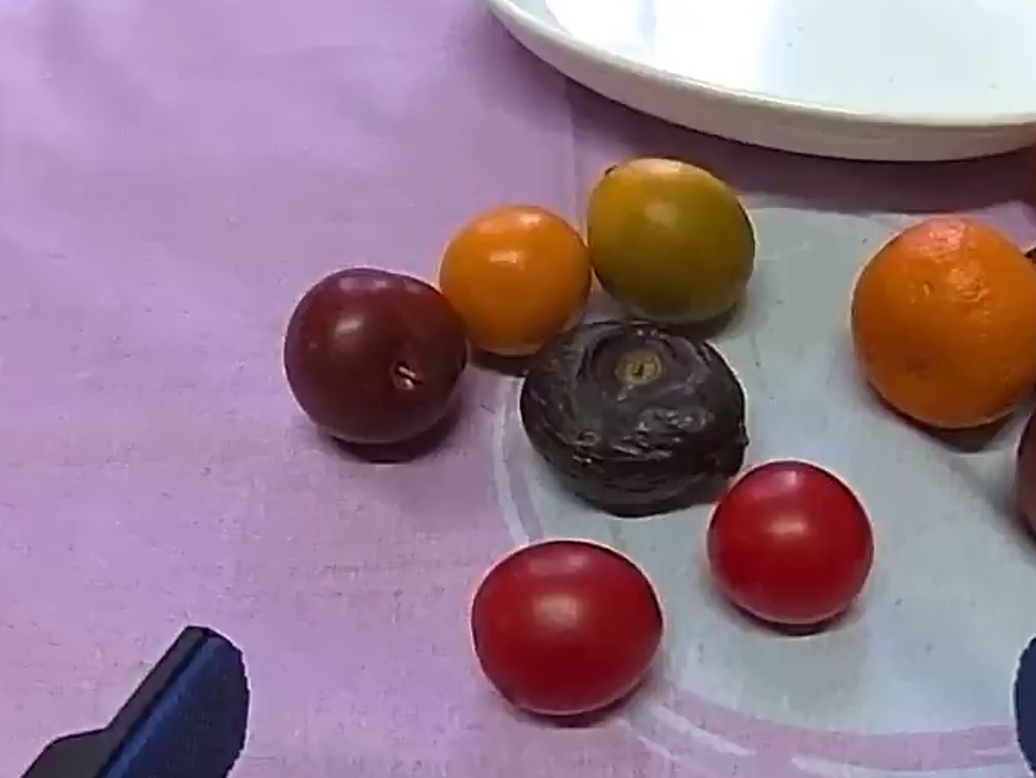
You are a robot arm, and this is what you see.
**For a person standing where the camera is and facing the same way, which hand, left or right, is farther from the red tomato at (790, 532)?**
Left

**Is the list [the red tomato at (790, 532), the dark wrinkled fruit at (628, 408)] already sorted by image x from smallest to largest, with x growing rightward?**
No

